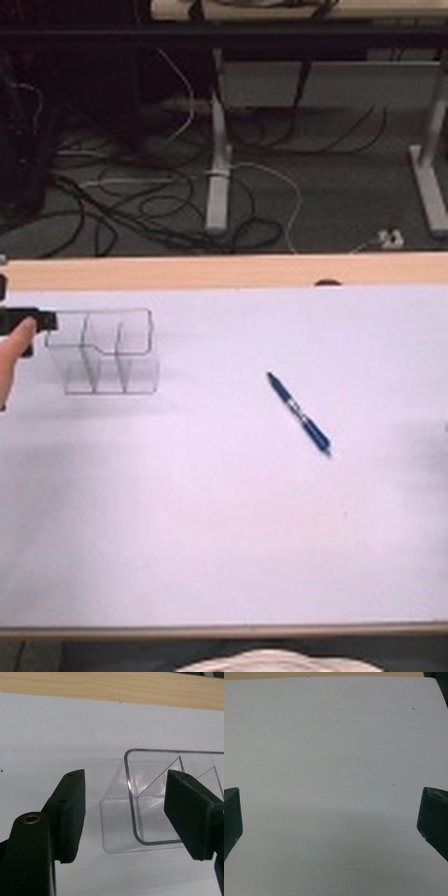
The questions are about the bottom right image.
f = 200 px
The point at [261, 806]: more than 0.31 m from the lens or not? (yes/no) no
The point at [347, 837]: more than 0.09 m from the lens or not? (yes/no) yes
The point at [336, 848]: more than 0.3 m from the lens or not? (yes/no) no
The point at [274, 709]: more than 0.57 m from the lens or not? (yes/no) no
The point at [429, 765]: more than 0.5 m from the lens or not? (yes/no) no
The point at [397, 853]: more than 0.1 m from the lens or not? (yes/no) yes
